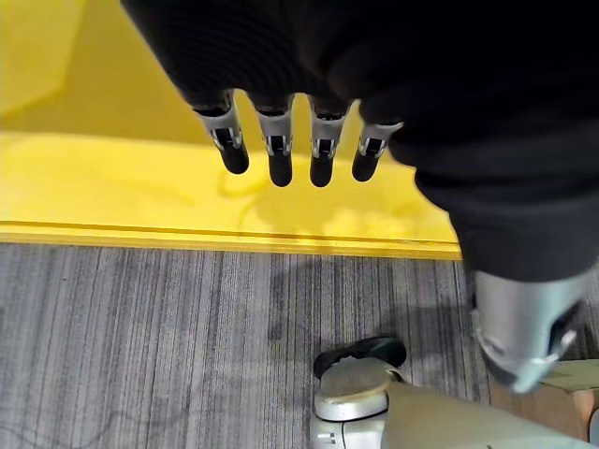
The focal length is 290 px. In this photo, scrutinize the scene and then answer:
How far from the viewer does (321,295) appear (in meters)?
0.612

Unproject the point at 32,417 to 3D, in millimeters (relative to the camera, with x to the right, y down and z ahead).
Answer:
(-501, 325, 528)

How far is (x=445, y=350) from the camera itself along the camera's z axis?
592 millimetres

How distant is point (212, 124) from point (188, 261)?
1.764 feet

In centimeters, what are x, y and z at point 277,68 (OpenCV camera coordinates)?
(-0.7, -4.4, 7.5)

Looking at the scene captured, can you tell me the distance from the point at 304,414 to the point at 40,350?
20.36 inches

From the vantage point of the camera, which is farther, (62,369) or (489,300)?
(62,369)

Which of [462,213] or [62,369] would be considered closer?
[462,213]

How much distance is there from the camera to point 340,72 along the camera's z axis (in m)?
0.063

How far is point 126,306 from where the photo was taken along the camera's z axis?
1.938ft

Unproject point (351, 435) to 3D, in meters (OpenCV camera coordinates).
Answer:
(0.048, 0.204, 0.308)

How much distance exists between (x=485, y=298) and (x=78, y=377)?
70.7cm

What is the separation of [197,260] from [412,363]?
0.488 metres

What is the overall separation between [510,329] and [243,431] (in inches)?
23.53

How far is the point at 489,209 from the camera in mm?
67

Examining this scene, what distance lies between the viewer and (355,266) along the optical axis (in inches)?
24.64

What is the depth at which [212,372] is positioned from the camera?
565 mm

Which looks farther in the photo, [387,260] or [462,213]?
[387,260]

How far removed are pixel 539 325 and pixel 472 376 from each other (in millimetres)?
612

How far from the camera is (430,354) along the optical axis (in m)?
0.590

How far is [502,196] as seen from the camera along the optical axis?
6.4 centimetres
